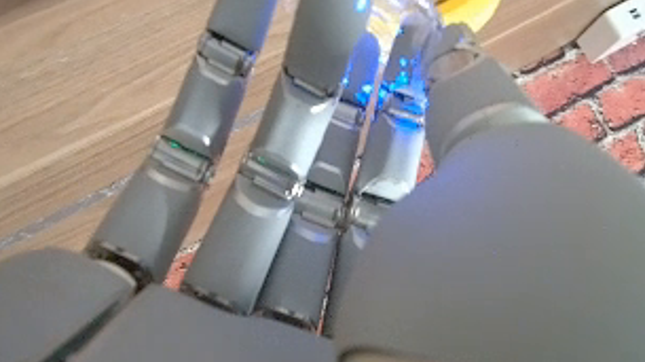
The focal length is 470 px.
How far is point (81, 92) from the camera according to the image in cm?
25.0

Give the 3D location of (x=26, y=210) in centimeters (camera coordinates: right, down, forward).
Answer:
(-20.4, 2.0, 32.4)

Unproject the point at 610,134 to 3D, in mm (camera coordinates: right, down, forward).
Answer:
(446, -65, 732)

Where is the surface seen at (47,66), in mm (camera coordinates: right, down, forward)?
(-129, -49, 224)

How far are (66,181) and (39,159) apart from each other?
0.122ft

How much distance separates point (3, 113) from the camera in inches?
9.21

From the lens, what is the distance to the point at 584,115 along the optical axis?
2.417 feet

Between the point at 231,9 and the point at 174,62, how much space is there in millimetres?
160

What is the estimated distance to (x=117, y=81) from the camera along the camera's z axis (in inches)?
10.15

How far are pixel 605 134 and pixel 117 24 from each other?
73.8 centimetres

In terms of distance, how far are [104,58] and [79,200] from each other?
0.149 meters

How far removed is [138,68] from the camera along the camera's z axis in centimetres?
26.0

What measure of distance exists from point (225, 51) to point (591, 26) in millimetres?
751

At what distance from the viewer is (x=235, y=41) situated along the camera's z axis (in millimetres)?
126

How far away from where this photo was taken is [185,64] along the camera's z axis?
0.914 feet

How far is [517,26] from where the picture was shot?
54.2cm

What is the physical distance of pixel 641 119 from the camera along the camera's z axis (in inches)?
29.40
